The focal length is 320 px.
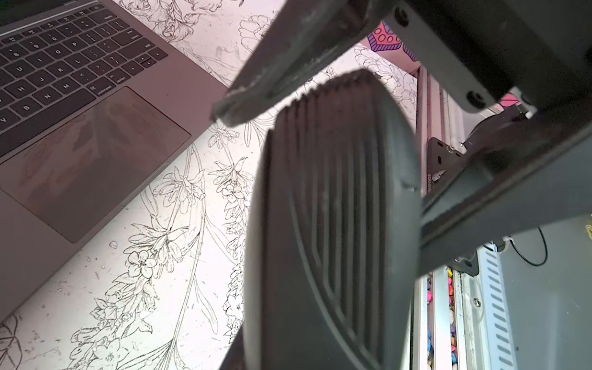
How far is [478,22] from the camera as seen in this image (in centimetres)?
9.8

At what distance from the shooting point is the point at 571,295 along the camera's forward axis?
461 millimetres

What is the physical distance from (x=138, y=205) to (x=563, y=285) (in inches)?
22.19

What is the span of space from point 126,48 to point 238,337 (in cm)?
37.0

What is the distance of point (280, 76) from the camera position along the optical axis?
8.7 cm

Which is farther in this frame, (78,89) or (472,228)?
(78,89)

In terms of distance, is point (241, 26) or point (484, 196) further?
point (241, 26)

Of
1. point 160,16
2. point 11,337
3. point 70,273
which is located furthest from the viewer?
point 160,16

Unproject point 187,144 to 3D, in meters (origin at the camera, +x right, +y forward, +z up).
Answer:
(-0.111, 0.332, 0.041)

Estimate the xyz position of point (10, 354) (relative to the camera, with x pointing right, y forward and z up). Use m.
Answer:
(-0.178, 0.220, -0.098)

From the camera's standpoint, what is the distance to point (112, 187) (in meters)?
0.280

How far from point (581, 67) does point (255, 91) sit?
8.2 cm

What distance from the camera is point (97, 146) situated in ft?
0.955

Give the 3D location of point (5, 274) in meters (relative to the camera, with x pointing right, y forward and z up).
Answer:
(-0.193, 0.229, -0.054)

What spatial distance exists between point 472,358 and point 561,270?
25.2 cm

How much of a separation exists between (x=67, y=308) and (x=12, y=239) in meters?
0.060

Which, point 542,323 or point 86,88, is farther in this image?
point 542,323

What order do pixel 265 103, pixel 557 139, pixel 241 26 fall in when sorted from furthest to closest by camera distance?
pixel 241 26 → pixel 265 103 → pixel 557 139

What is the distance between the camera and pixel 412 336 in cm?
34.0

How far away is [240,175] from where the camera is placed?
34.7 centimetres

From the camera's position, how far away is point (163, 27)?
403 millimetres

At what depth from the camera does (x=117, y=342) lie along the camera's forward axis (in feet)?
0.803

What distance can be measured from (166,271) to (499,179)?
0.263 m
